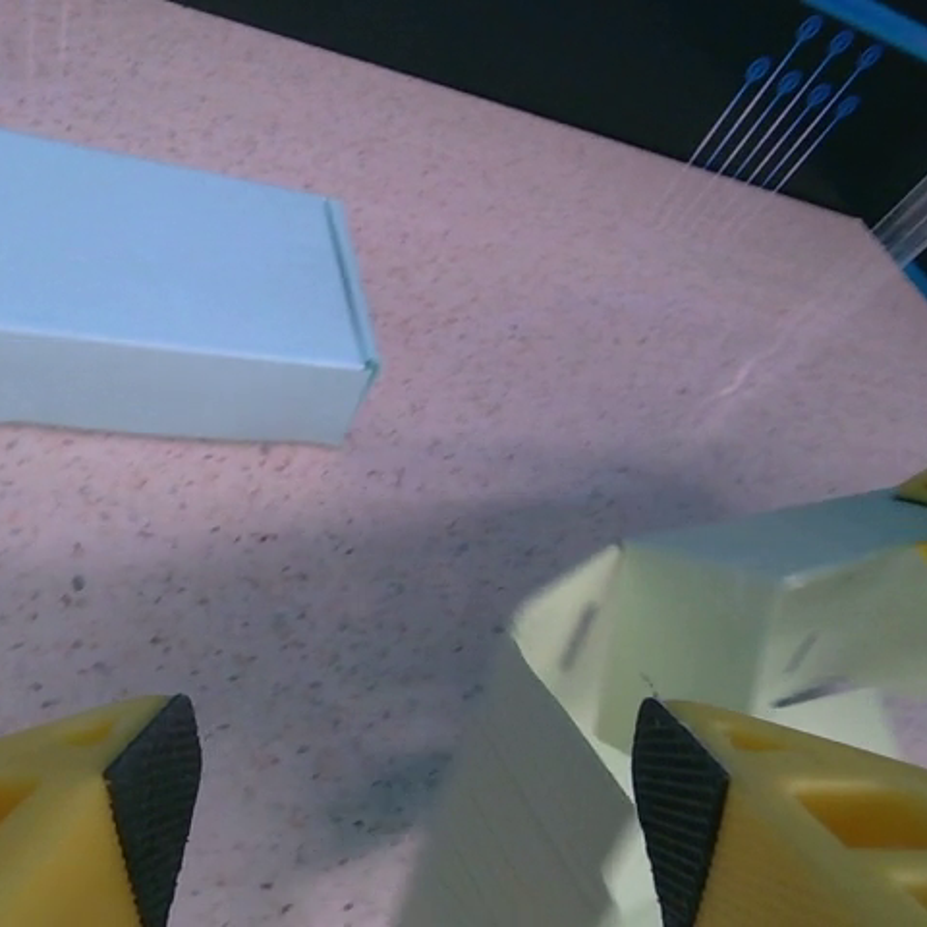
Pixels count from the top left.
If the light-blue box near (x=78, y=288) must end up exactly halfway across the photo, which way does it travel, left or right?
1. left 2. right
2

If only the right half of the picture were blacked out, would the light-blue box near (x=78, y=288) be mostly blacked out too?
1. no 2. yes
1

